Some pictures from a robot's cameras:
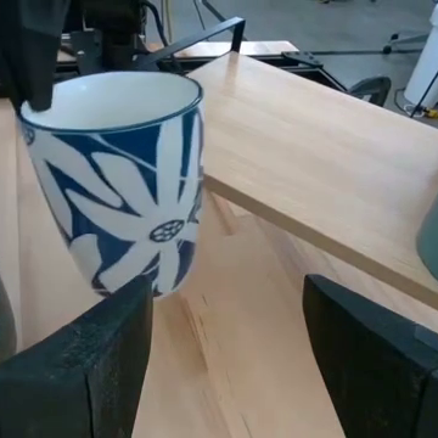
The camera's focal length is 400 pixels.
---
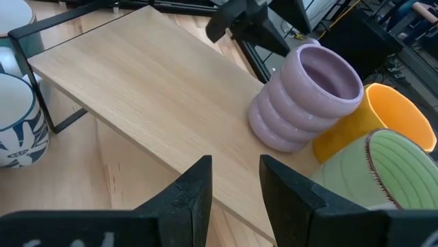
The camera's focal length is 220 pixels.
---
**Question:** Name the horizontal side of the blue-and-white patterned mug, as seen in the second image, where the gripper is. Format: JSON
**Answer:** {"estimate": "right"}

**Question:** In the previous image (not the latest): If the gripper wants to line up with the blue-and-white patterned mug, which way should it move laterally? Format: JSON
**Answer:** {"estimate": "left"}

